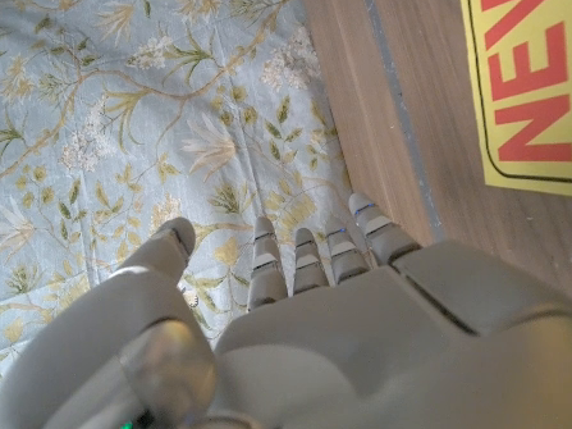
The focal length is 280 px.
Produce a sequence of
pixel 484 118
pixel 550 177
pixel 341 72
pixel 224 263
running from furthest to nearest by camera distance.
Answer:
pixel 224 263 > pixel 341 72 > pixel 484 118 > pixel 550 177

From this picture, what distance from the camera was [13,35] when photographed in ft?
2.005

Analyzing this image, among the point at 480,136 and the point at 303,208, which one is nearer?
the point at 480,136

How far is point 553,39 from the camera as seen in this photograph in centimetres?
11.6

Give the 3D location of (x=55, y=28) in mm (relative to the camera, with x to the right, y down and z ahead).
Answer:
(-506, -373, 604)

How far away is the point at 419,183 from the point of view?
258 mm

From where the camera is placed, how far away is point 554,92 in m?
0.120

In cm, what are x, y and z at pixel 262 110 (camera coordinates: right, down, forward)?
(-4.4, -17.5, 52.7)

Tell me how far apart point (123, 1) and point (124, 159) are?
336 mm

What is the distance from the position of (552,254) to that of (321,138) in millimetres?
399

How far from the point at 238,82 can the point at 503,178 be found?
1.589 feet

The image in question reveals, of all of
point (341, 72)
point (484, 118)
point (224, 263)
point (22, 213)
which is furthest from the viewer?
point (22, 213)

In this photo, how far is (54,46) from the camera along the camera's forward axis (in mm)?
592

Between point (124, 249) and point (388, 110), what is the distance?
0.471 m

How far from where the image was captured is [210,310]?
0.443 m

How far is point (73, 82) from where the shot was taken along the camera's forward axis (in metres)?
0.567

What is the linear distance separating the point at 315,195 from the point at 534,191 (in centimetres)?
35.5

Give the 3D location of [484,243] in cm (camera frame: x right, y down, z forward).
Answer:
(12.5, 1.8, 18.8)

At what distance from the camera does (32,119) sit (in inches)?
22.54

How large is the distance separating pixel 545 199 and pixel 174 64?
607 millimetres

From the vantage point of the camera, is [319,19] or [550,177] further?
[319,19]

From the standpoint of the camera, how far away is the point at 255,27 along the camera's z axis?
1.820 feet

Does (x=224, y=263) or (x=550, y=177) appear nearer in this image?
(x=550, y=177)
